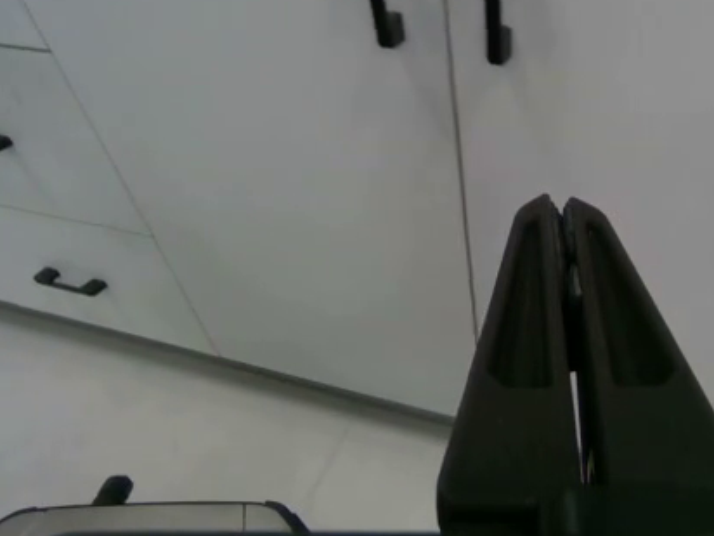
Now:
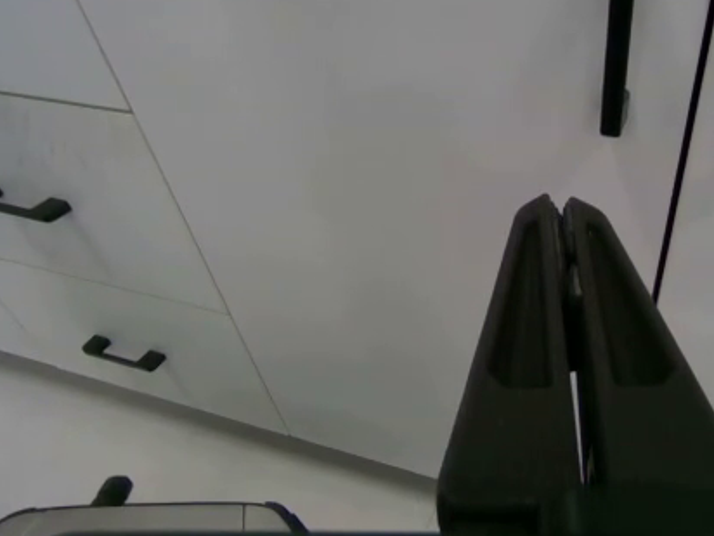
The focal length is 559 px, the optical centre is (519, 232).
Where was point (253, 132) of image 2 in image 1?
[152, 64]
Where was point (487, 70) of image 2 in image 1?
[311, 4]
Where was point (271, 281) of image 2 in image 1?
[182, 200]
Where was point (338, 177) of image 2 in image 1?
[221, 100]
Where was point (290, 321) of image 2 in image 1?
[202, 238]
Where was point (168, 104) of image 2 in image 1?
[84, 43]
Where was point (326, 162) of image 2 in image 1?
[210, 87]
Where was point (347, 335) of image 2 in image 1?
[249, 247]
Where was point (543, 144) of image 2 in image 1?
[358, 62]
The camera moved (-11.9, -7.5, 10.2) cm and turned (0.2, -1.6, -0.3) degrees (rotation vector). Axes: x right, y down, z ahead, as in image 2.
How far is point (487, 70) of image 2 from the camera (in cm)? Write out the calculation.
Same point in image 1: (311, 4)
Lens distortion: small
Corrected for the turn = (311, 4) rotated by (-0.2, 1.6, 0.3) degrees = (330, 7)
Parallax in x = 330 - 487 = -157 px
Pixels from centre = 330 - 519 = -189 px
Depth = (focal length * move right - pixels from centre * move ahead) / parallax = (559 * (-11.9) - (-189) * 10.2) / (-157) = (-6652.1 - (-1927.8)) / (-157) = -4724.3 / (-157) = 30.1 cm
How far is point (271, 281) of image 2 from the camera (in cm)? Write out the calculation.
Same point in image 1: (182, 200)
Lens distortion: small
Corrected for the turn = (182, 200) rotated by (-0.2, 1.6, 0.3) degrees = (203, 201)
Parallax in y = 201 - 281 = -80 px
Pixels from centre = 201 - 232 = -31 px
Depth = (focal length * move down - pixels from centre * move ahead) / parallax = (559 * (-7.5) - (-31) * 10.2) / (-80) = (-4192.5 - (-316.2)) / (-80) = -3876.3 / (-80) = 48.5 cm
